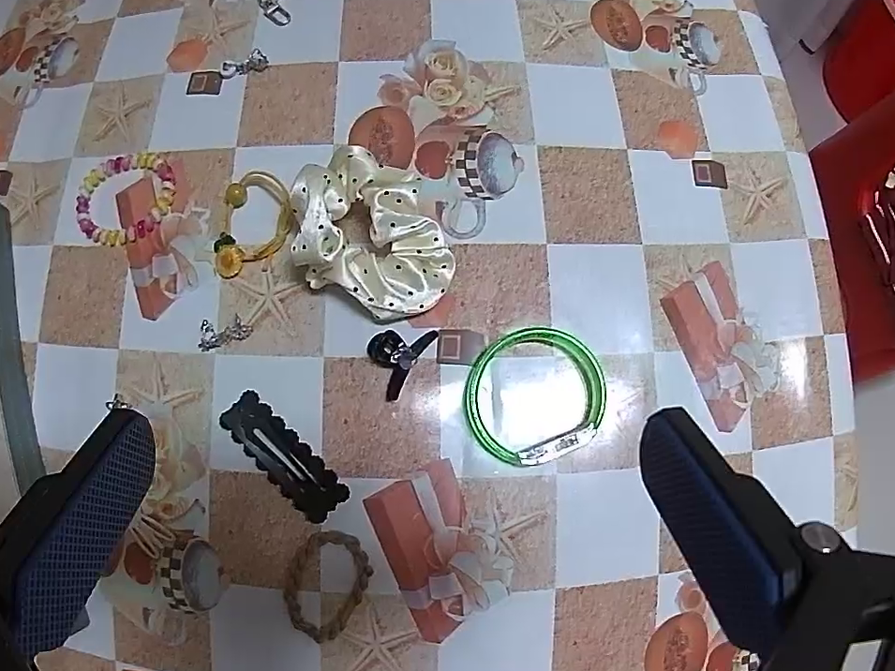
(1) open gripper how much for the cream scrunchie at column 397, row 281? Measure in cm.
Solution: 10.0cm
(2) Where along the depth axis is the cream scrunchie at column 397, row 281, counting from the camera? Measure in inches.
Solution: 12.2in
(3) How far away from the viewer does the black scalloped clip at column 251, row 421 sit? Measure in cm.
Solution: 30.3cm
